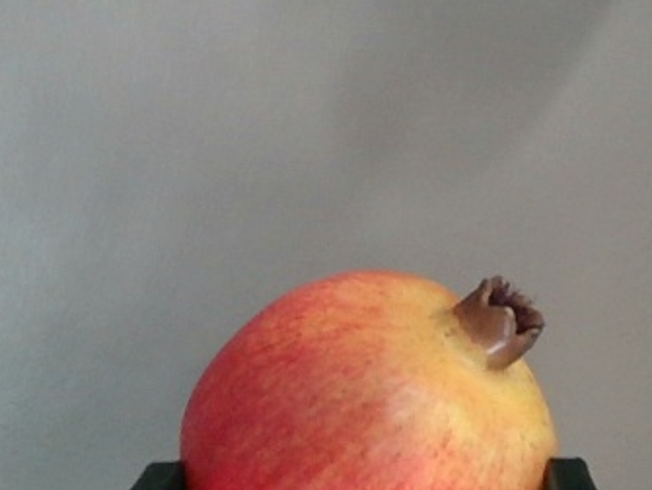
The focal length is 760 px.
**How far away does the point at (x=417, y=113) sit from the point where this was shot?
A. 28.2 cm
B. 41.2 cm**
A.

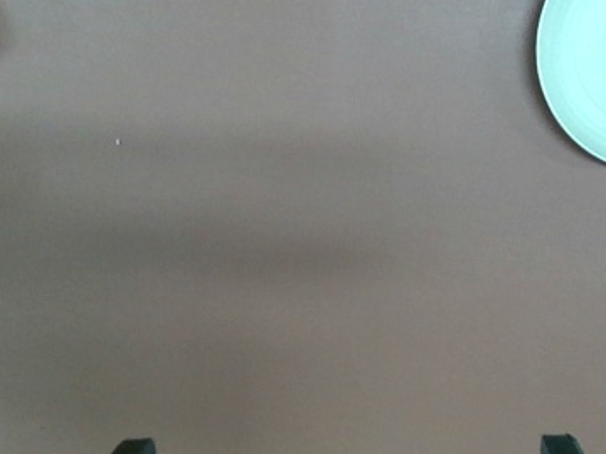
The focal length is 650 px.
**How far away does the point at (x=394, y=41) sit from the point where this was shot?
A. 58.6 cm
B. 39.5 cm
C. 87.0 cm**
A.

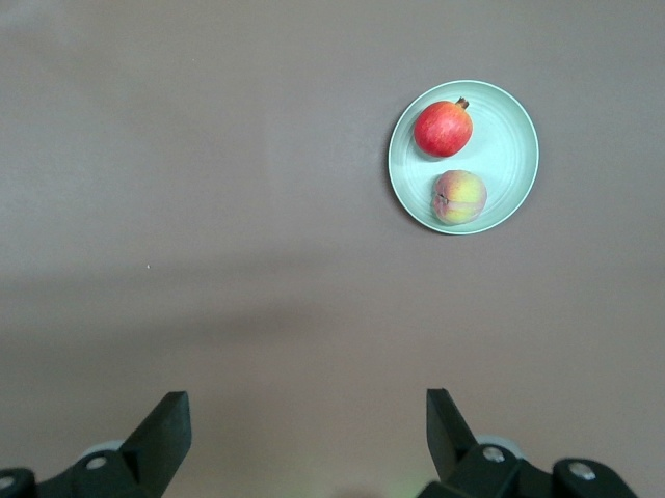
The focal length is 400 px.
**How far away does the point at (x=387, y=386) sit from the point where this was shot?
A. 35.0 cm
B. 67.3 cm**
B.

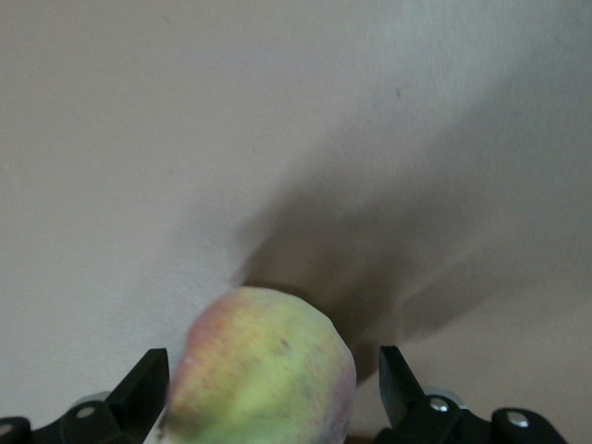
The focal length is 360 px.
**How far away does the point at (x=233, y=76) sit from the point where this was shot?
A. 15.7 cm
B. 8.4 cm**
A.

